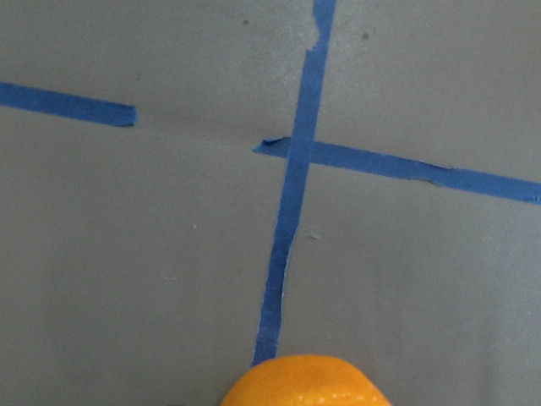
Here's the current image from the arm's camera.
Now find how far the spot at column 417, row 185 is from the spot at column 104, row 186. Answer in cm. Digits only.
13.7
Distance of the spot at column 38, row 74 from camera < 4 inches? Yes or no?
no
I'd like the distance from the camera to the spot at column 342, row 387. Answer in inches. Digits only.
5.3
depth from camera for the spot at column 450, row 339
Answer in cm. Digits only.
17.5
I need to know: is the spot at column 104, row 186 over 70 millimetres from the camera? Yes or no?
yes
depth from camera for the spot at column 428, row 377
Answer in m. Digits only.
0.173
